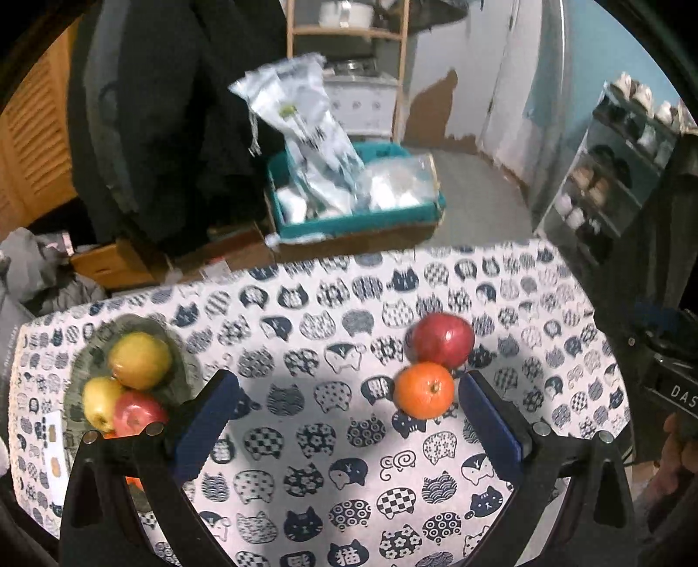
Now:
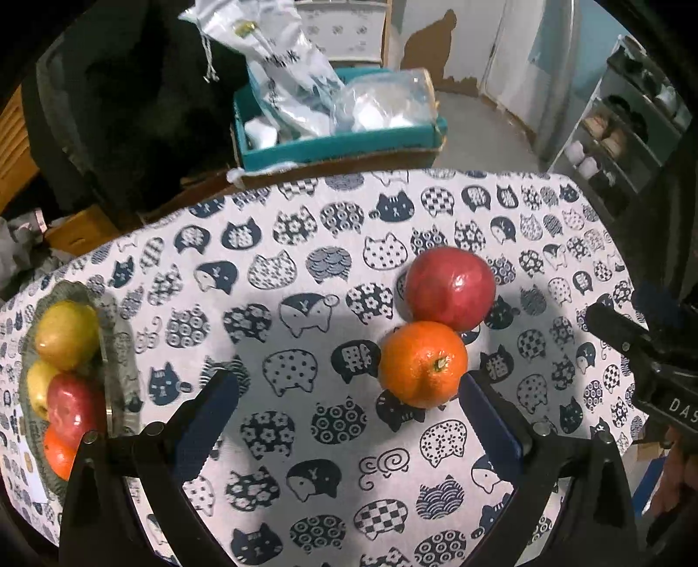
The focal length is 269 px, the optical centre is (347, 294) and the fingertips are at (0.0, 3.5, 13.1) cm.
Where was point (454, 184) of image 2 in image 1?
[449, 260]
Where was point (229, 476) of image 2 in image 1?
[287, 470]
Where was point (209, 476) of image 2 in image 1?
[270, 471]
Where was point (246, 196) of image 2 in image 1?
[295, 267]
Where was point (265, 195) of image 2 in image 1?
[310, 267]
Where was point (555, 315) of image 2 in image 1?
[526, 357]
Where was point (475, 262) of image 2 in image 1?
[460, 322]
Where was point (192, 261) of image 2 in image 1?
[256, 314]
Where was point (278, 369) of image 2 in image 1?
[324, 395]
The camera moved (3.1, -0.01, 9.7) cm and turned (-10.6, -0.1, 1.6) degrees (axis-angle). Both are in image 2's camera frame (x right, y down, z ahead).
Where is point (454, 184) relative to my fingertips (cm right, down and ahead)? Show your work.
Match in image 1: (449, 260)
Lens distortion: too large to triangulate
Depth ≈ 27.0 cm
Right of the camera ≈ 12.3 cm
Down from the camera ≈ -12.6 cm
Offset = (right, down, depth) - fingertips = (12.3, -12.6, 27.0) - (0.0, 3.5, 13.1) = (12.3, -16.1, 13.9) cm
Between the fingers? no
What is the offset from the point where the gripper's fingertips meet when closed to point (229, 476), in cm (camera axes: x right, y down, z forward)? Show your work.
Match in image 1: (287, 470)
Lens distortion: too large to triangulate
Depth ≈ 14.6 cm
Right of the camera ≈ -8.5 cm
Down from the camera ≈ 13.0 cm
Offset = (right, down, depth) - fingertips = (-8.5, 13.0, 14.6) - (0.0, 3.5, 13.1) = (-8.5, 9.5, 1.5) cm
Between the fingers? no
